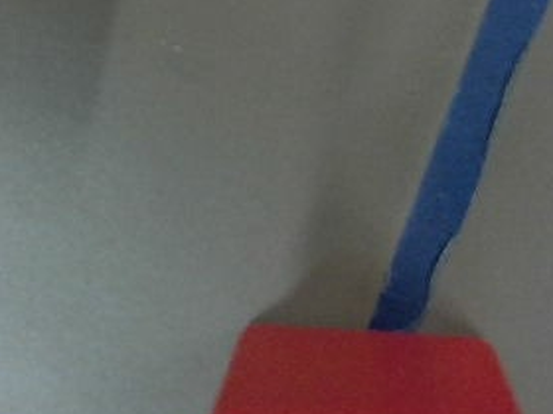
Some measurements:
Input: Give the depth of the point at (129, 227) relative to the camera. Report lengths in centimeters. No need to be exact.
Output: It's 18 centimeters away.
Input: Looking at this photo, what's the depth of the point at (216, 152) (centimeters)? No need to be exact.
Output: Somewhere near 17 centimeters.
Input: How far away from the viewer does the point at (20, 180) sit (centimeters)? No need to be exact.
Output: It's roughly 18 centimeters from the lens.
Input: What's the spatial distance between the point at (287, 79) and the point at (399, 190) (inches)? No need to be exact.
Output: Somewhere around 1 inch.
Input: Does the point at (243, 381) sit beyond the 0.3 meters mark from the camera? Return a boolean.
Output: false
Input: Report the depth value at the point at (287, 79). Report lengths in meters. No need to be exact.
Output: The camera is 0.17 meters from the point at (287, 79).
